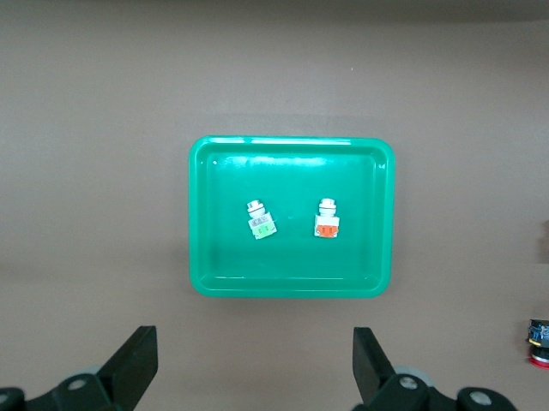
| depth to pixel (154, 47) (inches) | 21.2 |
| pixel (326, 69) depth value (inches) | 21.5 |
| distance camera to pixel (467, 278) (inches) | 22.8 |
| camera range to pixel (1, 241) (inches) | 22.0 |
| spatial distance pixel (154, 47) to pixel (45, 336) (inches) | 20.8 |
| depth of pixel (76, 179) (inches) | 21.8 |
